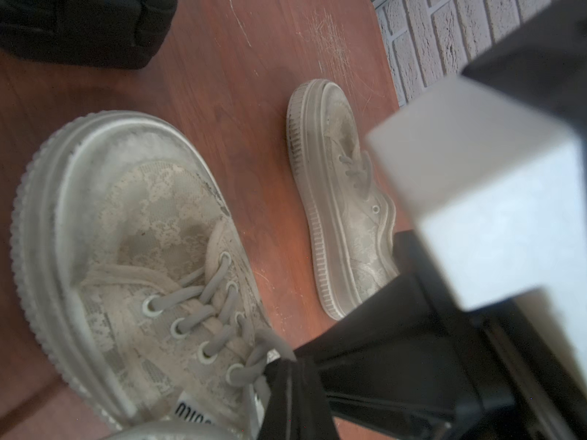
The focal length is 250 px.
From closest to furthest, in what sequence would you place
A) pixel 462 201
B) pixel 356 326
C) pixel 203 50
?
1. pixel 462 201
2. pixel 356 326
3. pixel 203 50

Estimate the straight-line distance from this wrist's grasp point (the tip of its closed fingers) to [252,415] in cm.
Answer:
3.7

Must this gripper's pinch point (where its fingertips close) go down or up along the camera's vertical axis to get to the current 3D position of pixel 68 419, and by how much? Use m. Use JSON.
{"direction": "down", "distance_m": 0.036}

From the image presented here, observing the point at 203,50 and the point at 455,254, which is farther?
the point at 203,50

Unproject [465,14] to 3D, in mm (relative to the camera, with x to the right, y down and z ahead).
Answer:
(362, -404, 522)

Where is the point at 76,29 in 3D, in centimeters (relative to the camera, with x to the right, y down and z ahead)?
(-9.8, -8.1, 11.6)

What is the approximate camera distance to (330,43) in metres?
0.39

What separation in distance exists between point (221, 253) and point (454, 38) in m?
0.69

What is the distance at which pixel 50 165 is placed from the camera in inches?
3.81

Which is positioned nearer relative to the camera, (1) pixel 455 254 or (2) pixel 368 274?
(1) pixel 455 254

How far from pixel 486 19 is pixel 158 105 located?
0.66m

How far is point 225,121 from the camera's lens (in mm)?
216

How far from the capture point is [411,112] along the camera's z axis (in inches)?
1.99

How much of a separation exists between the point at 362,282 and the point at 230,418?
0.16 metres

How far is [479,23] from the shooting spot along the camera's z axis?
512 millimetres

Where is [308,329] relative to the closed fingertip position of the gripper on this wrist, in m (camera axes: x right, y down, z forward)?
(0.013, 0.050, 0.151)

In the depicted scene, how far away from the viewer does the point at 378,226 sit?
24.4 centimetres

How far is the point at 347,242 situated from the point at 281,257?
0.07m

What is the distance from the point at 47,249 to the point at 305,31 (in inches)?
14.49

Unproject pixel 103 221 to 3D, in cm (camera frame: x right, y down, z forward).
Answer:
(-8.0, 0.1, 10.5)

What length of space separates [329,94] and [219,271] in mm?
208

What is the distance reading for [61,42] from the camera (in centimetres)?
12.1

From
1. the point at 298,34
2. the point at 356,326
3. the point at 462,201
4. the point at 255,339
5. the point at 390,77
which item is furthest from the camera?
the point at 390,77

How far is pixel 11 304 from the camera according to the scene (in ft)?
0.37

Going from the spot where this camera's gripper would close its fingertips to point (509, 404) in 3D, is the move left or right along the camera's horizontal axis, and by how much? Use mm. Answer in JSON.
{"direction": "right", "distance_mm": 63}

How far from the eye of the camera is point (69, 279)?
0.10 metres

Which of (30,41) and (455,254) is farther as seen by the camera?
(30,41)
